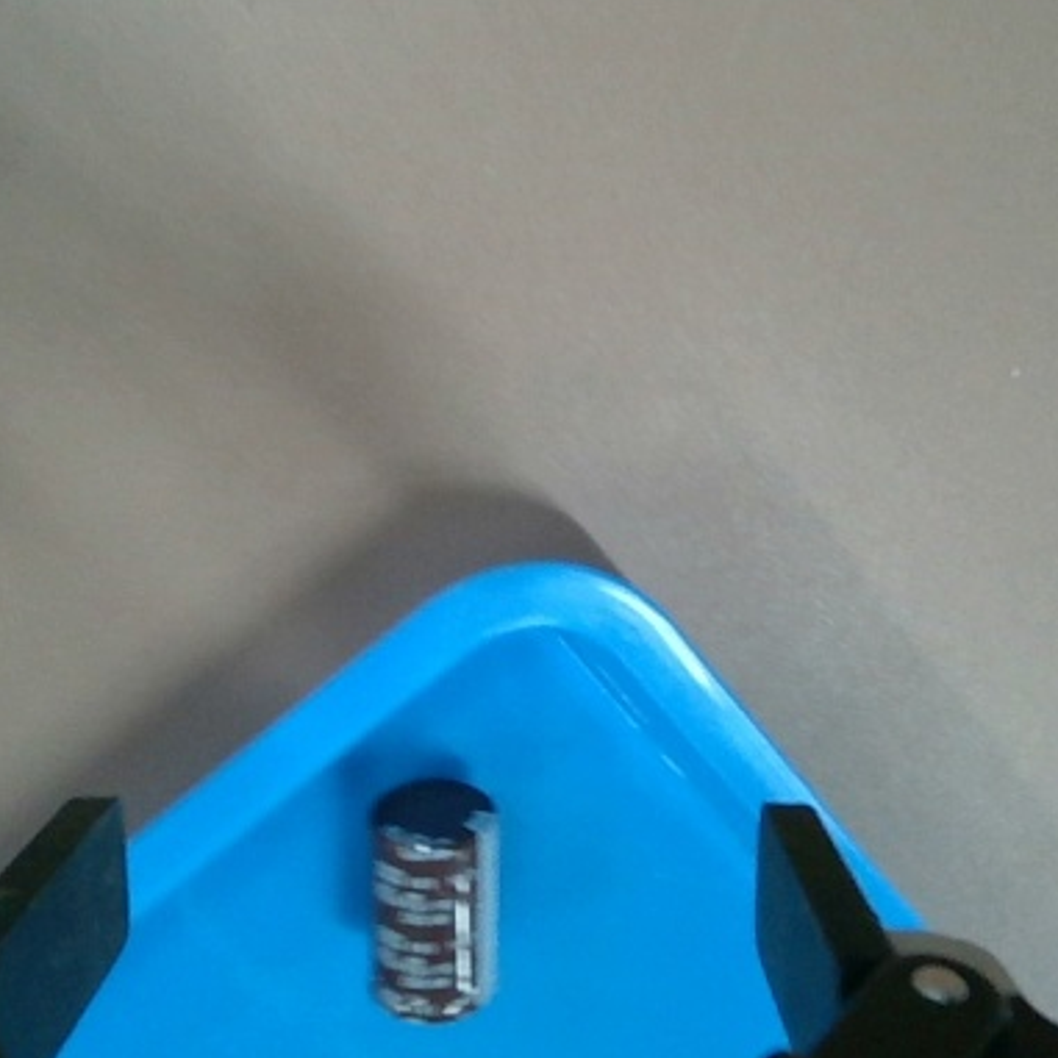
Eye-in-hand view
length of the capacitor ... 2.1 inches
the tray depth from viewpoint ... 10.6 inches
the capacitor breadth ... 1.1 inches
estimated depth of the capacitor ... 9.2 inches
